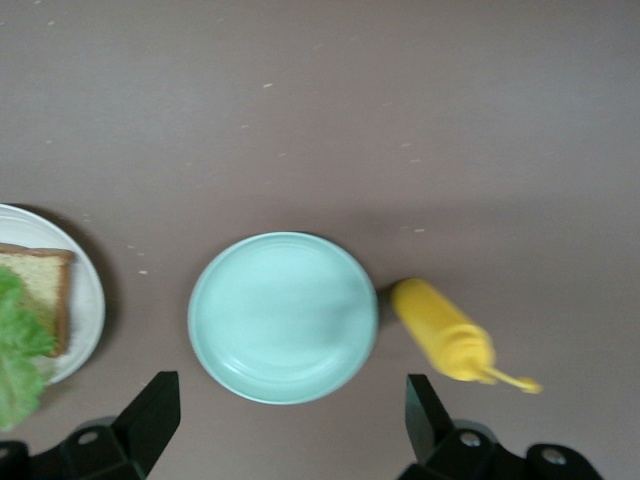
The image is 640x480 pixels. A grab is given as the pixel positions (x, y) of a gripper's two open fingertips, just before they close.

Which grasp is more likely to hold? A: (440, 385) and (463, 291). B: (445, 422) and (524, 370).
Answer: A

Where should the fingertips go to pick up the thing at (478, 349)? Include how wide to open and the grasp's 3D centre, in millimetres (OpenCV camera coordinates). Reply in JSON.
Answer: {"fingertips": [[433, 384], [491, 307]], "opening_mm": 85, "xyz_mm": [122, 91, 336]}

